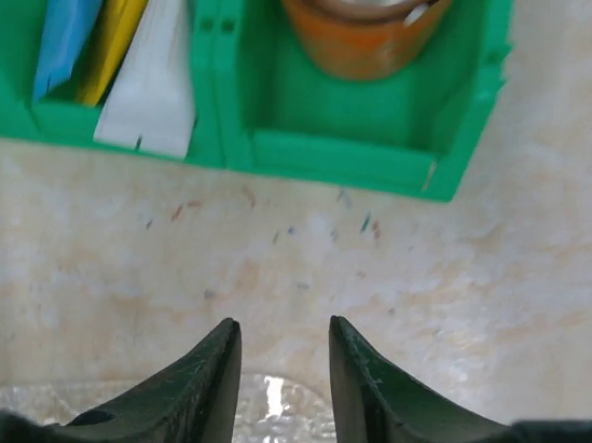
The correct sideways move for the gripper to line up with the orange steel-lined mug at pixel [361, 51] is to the right.
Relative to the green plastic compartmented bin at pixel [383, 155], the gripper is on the left.
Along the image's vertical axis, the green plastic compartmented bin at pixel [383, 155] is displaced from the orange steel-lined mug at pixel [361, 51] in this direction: down.
